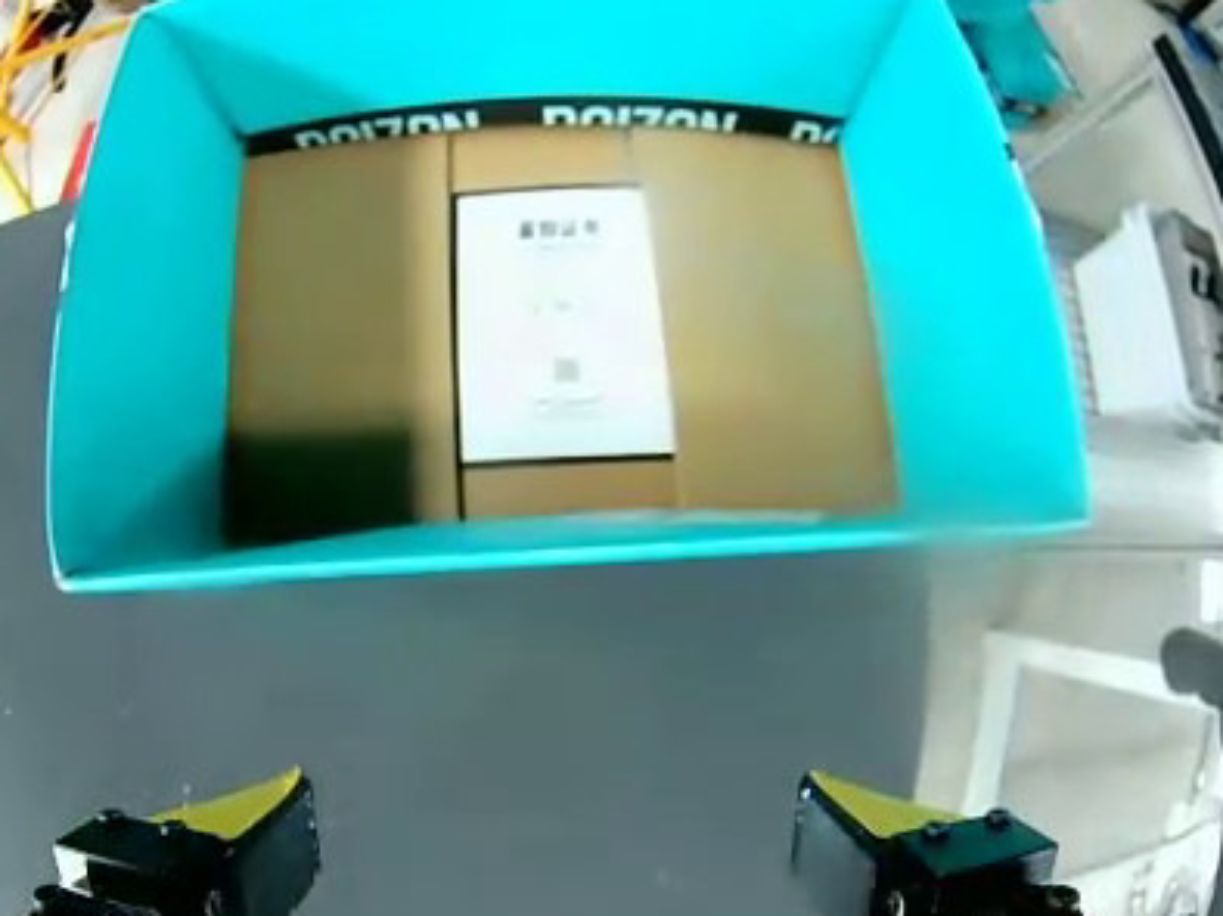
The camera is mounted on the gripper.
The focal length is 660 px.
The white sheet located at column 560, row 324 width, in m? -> around 0.114 m
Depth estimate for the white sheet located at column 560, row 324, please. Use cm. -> around 34.6 cm
